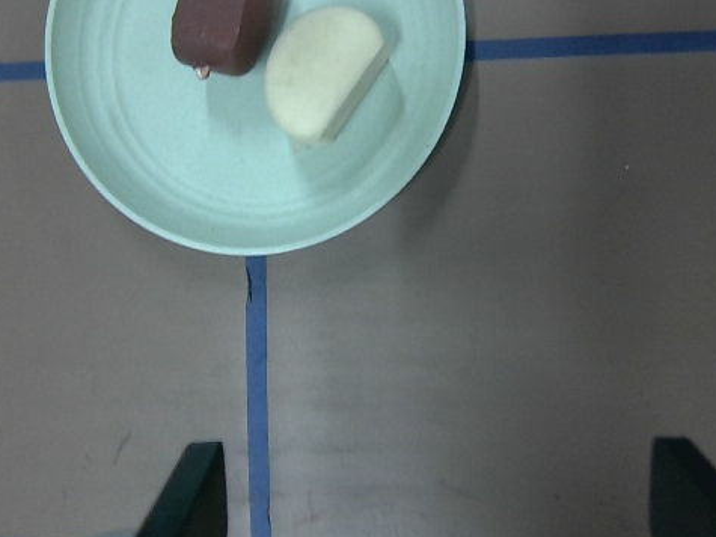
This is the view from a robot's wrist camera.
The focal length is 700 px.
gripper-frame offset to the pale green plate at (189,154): left by 10.6 centimetres, up by 6.3 centimetres, forward by 19.1 centimetres
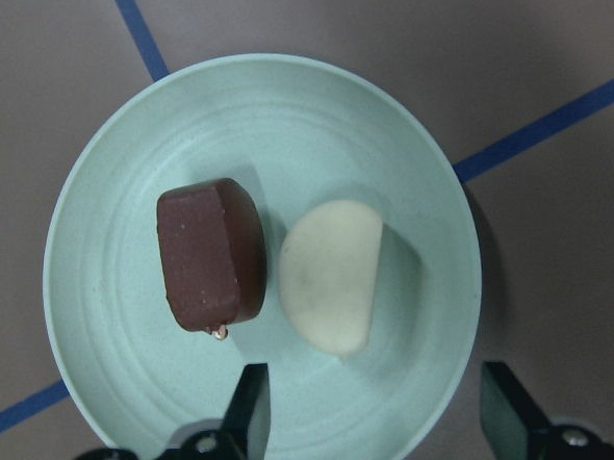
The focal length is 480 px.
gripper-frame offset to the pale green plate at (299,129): left by 3.0 centimetres, up by 8.9 centimetres, forward by 8.3 centimetres
